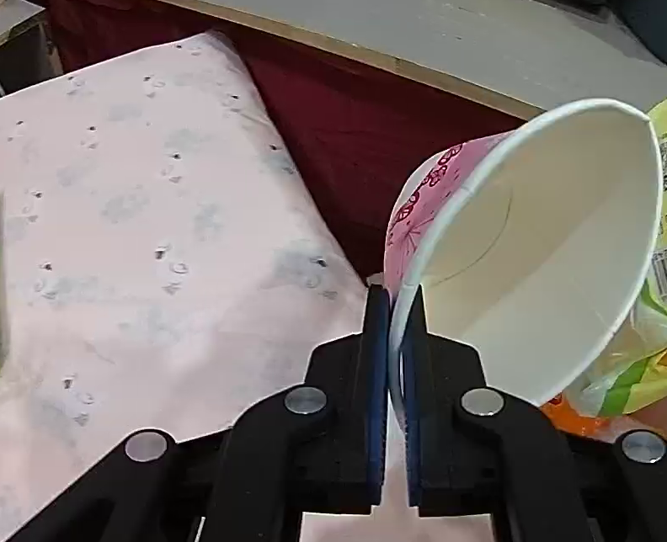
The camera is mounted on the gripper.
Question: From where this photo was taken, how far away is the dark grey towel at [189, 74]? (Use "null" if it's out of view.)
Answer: null

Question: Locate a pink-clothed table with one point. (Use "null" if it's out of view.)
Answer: [125, 225]

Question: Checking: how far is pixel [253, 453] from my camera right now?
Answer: about 75 mm

